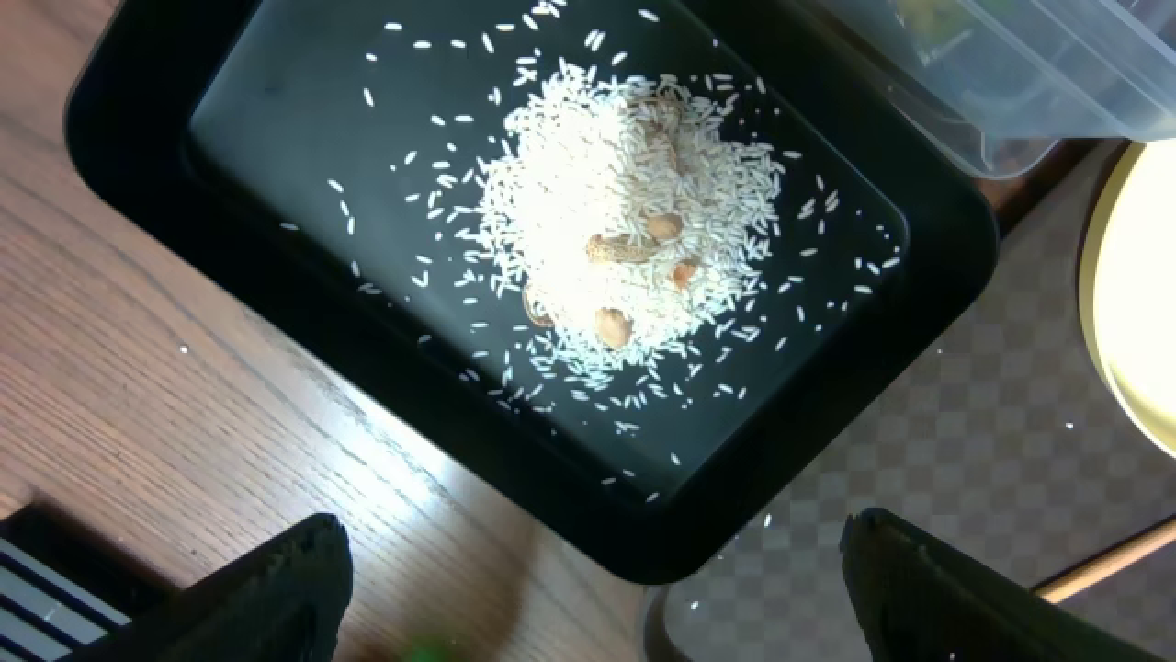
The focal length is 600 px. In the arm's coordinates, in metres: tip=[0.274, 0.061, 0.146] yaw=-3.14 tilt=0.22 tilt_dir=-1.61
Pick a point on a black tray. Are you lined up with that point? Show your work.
Black tray: at (210, 155)
Spot straight below the gripper: (587, 326)
Error right in the image ≈ -0.147 m
Error up in the image ≈ 0.066 m
Image right, in the arm's axes = (cos(yaw), sin(yaw)) = (cos(-3.14), sin(-3.14)) = (-1.000, -0.002)
Image up, in the arm's axes = (-sin(yaw), cos(yaw)) = (0.002, -1.000)
Move = error right * image right + error up * image up = -0.147 * (-1.000, -0.002) + 0.066 * (0.002, -1.000) = (0.147, -0.066) m
New position = tip + move = (0.274, 0.061) + (0.147, -0.066) = (0.421, -0.005) m
Distance to move = sqrt(0.147^2 + (-0.066)^2) = 0.161 m
Lined up (within 0.02 m)? 0.161 >= 0.02, so no
